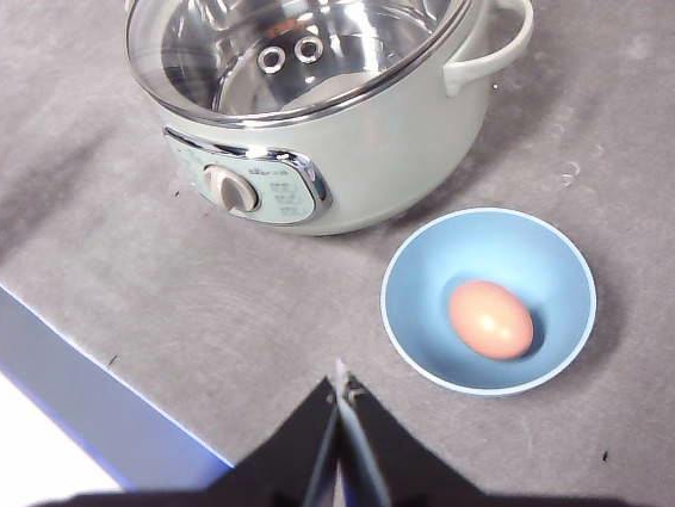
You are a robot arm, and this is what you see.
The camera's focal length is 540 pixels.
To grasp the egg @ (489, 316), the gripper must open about 0.06 meters.
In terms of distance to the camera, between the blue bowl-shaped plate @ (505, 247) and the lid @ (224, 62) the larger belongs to the lid.
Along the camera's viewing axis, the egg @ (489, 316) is 0.33 meters out.
